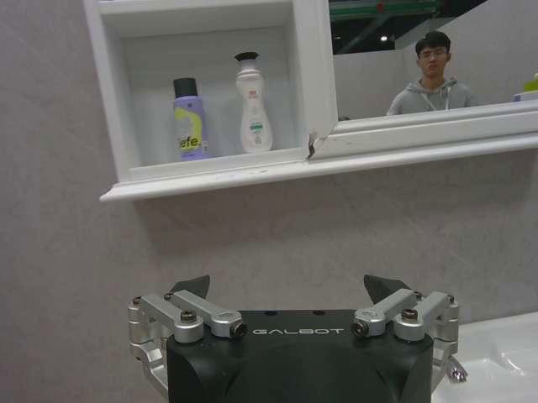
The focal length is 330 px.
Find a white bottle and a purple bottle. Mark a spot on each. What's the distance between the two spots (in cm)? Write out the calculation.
White bottle: at (254, 105), depth ≈ 18.7 cm
Purple bottle: at (192, 119), depth ≈ 18.5 cm
Difference in the image plane ≈ 3.6 cm
Depth difference = 18.7 - 18.5 = 0.2 cm
Distance = √(difference in the image plane² + depth difference²) = √(3.6² + 0.2²) = 3.6 cm
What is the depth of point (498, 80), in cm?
21.8
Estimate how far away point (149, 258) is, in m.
0.215
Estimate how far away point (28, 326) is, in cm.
21.5
